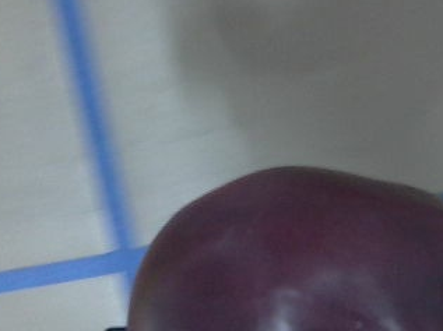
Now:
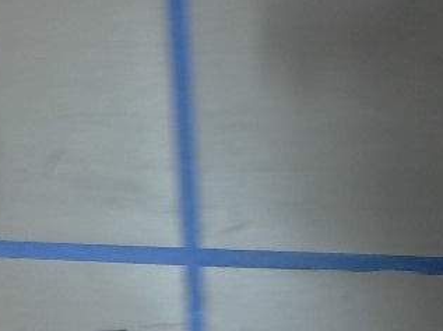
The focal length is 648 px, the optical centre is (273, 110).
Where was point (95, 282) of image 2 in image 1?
[23, 314]
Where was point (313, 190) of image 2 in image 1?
[264, 147]
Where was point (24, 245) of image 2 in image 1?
out of view
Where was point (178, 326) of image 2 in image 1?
out of view
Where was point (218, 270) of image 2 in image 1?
hidden
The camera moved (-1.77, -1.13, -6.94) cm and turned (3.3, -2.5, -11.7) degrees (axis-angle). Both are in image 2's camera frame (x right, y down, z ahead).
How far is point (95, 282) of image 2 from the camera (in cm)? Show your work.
Same point in image 1: (23, 314)
Lens distortion: small
Corrected for the turn = (23, 314) rotated by (-3.3, 2.5, 11.7) degrees = (11, 299)
Parallax in x = 11 - 95 = -84 px
Pixels from centre = 11 - 273 = -262 px
Depth = (focal length × move right - pixels from centre × move ahead) / parallax = (648 × (-1.77) - (-262) × (-6.94)) / (-84) = (-1146.96 - 1818.28) / (-84) = -2965.24 / (-84) = 35.3 cm
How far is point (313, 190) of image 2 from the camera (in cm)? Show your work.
Same point in image 1: (264, 147)
Lens distortion: small
Corrected for the turn = (264, 147) rotated by (-3.3, 2.5, 11.7) degrees = (281, 185)
Parallax in x = 281 - 313 = -32 px
Pixels from centre = 281 - 273 = 8 px
Depth = (focal length × move right - pixels from centre × move ahead) / parallax = (648 × (-1.77) - 8 × (-6.94)) / (-32) = (-1146.96 - (-55.52)) / (-32) = -1091.44 / (-32) = 34.1 cm
